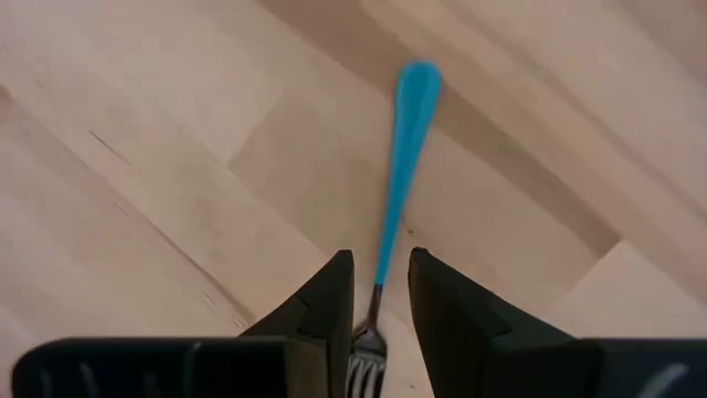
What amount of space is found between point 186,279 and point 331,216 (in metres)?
0.077

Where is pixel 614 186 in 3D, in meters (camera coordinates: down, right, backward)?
(-0.006, 0.107, -0.144)

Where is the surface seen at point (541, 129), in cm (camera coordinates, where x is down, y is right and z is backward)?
(-2.9, 7.8, -14.6)

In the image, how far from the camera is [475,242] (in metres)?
0.153

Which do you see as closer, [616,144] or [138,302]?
[616,144]

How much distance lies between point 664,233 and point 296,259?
0.153 metres

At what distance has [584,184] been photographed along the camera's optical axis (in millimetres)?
146

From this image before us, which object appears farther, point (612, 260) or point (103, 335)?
point (103, 335)

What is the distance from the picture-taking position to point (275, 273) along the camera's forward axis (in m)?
0.164

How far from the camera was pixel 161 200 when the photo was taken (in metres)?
0.167

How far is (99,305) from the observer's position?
0.176 metres

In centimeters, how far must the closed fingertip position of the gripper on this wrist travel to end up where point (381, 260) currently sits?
4.8

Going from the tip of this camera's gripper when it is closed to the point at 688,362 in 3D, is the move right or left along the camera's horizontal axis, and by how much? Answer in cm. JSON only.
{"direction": "right", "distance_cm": 2.3}

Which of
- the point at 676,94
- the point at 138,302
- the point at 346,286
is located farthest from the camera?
the point at 138,302

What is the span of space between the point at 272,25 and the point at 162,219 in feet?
0.333

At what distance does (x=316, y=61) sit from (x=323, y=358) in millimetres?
131

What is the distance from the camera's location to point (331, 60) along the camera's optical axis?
153 mm

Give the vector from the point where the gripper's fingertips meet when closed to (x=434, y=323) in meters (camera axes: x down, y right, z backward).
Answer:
(0.010, 0.009, 0.027)

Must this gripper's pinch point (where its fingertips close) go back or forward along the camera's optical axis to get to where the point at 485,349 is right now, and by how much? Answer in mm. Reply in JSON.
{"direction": "back", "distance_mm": 50}

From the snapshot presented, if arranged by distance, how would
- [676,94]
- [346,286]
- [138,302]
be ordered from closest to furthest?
[346,286] → [676,94] → [138,302]

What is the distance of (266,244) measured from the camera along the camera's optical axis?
163 mm

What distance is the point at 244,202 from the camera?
0.534 ft

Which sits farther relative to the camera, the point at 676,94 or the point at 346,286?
the point at 676,94

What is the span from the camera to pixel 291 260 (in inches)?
6.41

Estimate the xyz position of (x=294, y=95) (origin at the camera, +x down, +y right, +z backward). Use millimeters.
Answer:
(-46, -25, -156)

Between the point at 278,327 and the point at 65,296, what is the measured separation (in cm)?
17.9

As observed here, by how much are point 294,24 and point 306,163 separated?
5.9 centimetres
